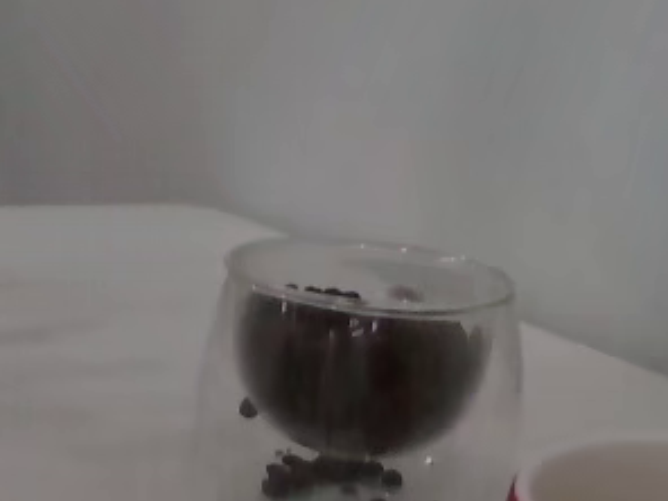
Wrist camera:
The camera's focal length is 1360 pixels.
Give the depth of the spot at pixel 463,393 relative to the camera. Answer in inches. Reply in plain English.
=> From the viewpoint of this photo, the spot at pixel 463,393 is 15.4 in away.
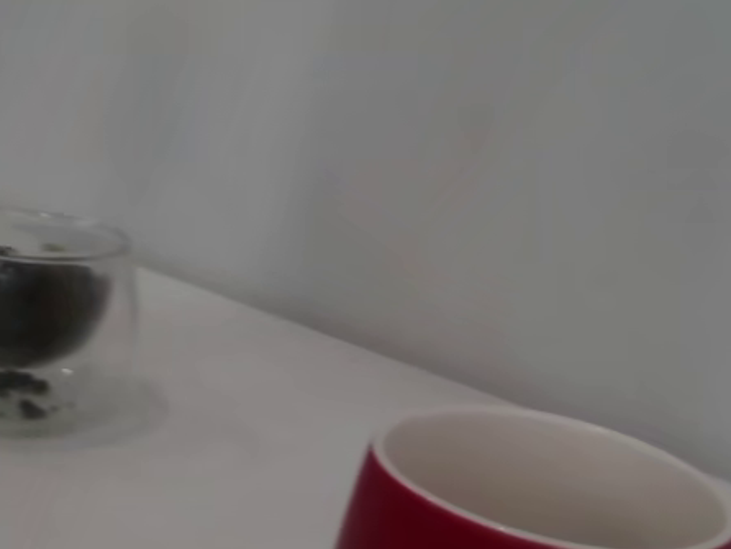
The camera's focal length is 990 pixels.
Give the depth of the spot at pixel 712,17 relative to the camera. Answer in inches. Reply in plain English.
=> From the viewpoint of this photo, the spot at pixel 712,17 is 18.2 in away.
